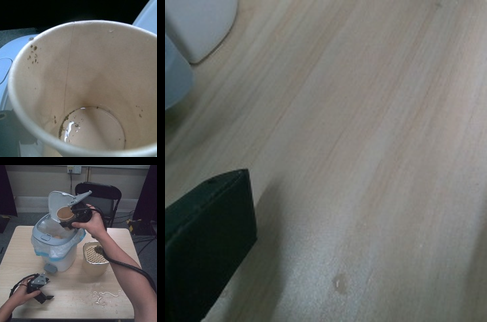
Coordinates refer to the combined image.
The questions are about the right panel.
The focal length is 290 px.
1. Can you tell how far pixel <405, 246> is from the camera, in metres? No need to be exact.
around 0.09 meters
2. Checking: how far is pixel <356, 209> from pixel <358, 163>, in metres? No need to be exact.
around 0.02 meters
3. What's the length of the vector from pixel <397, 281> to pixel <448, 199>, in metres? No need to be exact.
around 0.03 meters
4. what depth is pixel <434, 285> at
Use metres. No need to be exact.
around 0.09 meters
